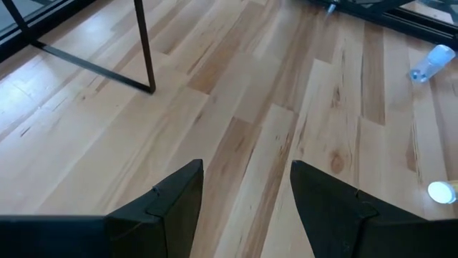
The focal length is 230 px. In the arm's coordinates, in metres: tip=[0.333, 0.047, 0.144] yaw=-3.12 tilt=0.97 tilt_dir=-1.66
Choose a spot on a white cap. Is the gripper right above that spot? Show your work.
White cap: pixel (441, 190)
Where the gripper would land: (219, 236)
Gap right in the image ≈ 0.293 m
Gap up in the image ≈ 0.061 m
Image right, in the arm's axes = (cos(yaw), sin(yaw)) = (cos(-3.12), sin(-3.12)) = (-1.000, -0.022)
Image up, in the arm's axes = (-sin(yaw), cos(yaw)) = (0.022, -1.000)
Move = gap right · image right + gap up · image up = 0.293 · (-1.000, -0.022) + 0.061 · (0.022, -1.000) = (-0.292, -0.067) m
Goal = tip + move = (0.333, 0.047) + (-0.292, -0.067) = (0.041, -0.020) m
Distance to move = √((-0.292)² + (-0.067)²) = 0.300 m
Lined up (within 0.02 m)? 0.300 ≥ 0.02, so no
